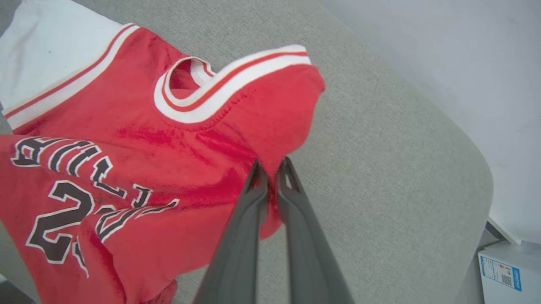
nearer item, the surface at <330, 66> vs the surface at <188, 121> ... The surface at <188, 121>
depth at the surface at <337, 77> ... 28 centimeters
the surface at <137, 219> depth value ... 16 centimeters
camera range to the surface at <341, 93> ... 27 centimeters
